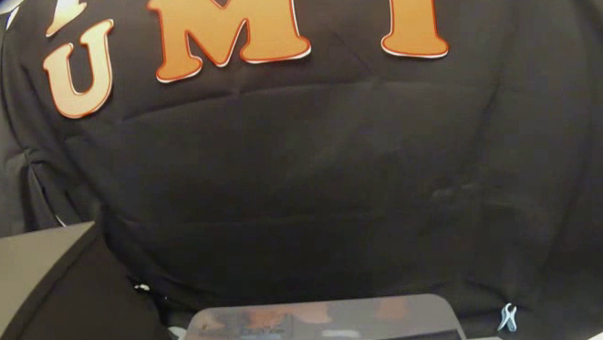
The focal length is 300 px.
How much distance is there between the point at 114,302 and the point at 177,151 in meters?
0.59

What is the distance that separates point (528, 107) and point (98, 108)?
1210 mm

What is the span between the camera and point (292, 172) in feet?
2.60

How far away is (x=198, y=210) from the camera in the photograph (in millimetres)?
876

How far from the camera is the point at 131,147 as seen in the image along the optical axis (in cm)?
80.0

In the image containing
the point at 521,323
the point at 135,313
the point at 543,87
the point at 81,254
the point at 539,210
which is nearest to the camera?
the point at 81,254

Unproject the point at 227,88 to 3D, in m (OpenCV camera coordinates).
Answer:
(-0.181, -0.241, 0.709)

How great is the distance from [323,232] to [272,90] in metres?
0.48

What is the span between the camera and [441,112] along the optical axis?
2.245ft

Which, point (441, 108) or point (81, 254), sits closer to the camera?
point (81, 254)

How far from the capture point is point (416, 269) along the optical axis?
89.9 cm

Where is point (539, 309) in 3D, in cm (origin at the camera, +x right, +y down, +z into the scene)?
(95.5, 55.8, 77.7)

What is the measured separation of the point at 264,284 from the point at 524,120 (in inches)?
41.30

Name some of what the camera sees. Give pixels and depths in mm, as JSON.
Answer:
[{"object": "black cloth wall", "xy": [369, 175], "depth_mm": 773}, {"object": "small pale clip", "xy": [507, 317], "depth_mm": 872}]

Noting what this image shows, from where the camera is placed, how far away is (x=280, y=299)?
3.333ft

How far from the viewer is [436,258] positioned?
34.45 inches

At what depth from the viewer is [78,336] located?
184mm

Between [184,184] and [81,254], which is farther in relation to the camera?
[184,184]
